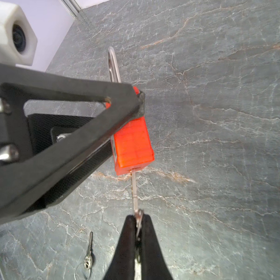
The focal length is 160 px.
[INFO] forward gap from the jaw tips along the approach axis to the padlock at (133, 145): 0.5 inches
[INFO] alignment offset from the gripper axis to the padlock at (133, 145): 0.0 inches left and 1.7 inches up
